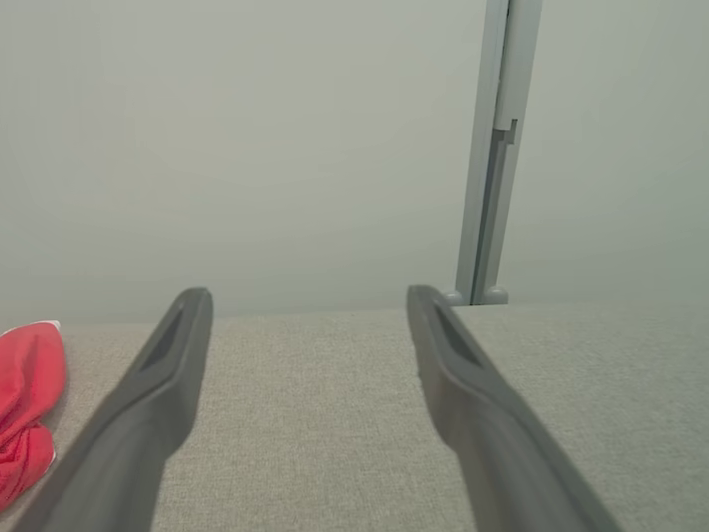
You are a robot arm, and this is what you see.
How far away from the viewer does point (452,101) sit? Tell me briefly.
I'd estimate 26.7 inches.

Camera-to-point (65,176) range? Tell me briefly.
I'd estimate 24.4 inches.

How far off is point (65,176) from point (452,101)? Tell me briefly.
Just about 20.7 inches.

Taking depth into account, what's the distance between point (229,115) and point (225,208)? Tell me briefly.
4.9 inches

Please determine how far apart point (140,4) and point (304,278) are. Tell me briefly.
roughly 16.3 inches

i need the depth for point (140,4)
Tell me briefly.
Estimated at 22.2 inches.

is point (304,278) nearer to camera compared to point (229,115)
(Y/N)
N

